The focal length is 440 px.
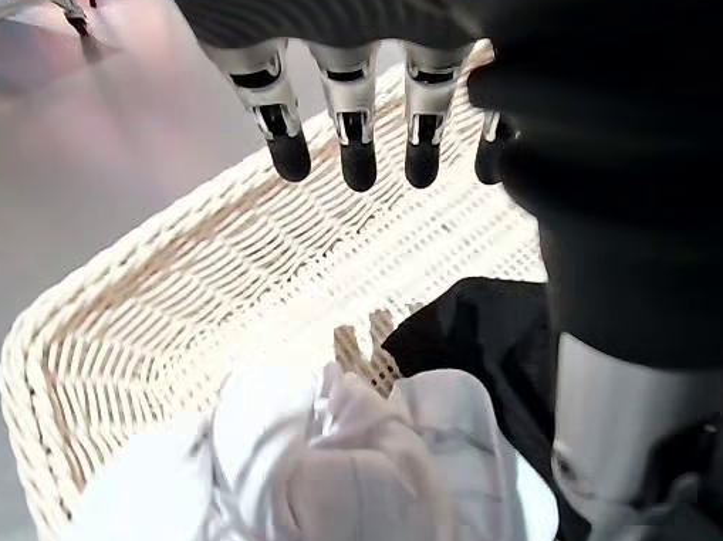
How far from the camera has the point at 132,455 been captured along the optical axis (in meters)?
0.165

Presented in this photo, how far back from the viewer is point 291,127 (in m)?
0.150

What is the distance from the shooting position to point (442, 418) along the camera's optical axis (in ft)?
0.582

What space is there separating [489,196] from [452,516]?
23.1cm

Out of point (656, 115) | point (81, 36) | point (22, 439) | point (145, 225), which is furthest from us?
point (81, 36)

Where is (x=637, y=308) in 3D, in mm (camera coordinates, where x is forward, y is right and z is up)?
(59, 37, -5)

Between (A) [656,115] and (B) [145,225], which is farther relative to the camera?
(B) [145,225]

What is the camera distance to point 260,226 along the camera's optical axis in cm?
27.6

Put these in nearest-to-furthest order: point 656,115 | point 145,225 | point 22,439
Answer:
point 656,115, point 22,439, point 145,225

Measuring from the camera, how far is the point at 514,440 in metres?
0.184

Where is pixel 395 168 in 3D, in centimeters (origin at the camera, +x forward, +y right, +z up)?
(31.6, 2.4, 7.1)

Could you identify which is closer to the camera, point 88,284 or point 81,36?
point 88,284

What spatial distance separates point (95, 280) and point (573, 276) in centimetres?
24.5

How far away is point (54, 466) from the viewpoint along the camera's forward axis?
17.7 cm

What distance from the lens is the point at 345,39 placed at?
78 millimetres

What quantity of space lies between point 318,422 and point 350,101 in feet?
0.376

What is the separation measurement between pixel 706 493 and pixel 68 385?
26.6 cm

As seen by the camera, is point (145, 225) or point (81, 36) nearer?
point (145, 225)

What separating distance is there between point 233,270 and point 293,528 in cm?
17.0

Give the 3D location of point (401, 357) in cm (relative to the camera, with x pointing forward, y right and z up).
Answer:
(24.8, 2.3, -4.9)

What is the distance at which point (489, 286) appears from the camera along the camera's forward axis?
0.234 metres

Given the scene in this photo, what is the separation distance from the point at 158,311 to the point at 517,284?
0.659 feet

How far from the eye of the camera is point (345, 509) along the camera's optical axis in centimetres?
14.1
